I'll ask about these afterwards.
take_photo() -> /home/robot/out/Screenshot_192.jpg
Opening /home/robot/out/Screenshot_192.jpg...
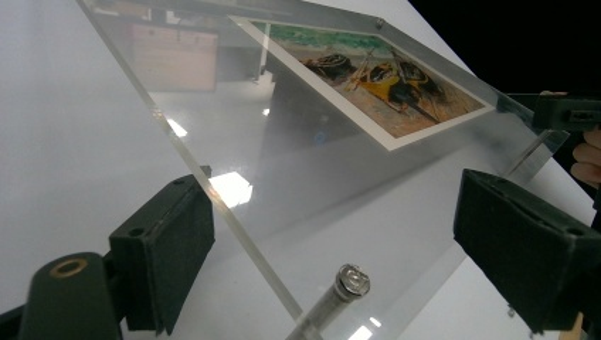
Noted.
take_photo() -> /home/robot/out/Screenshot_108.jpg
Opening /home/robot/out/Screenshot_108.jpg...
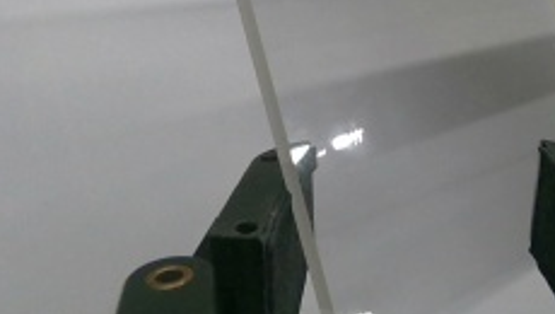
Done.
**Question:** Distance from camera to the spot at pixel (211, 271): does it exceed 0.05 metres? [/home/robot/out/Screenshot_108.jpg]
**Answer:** Yes.

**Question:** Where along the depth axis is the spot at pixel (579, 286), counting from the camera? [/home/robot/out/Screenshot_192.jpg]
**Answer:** Approximately 0.062 metres.

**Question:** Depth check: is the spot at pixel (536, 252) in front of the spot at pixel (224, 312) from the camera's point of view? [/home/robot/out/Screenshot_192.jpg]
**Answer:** Yes.

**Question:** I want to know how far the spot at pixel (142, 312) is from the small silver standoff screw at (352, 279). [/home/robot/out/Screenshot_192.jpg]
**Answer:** Approximately 0.043 metres.

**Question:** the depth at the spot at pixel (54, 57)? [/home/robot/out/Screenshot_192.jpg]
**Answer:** Approximately 0.138 metres.

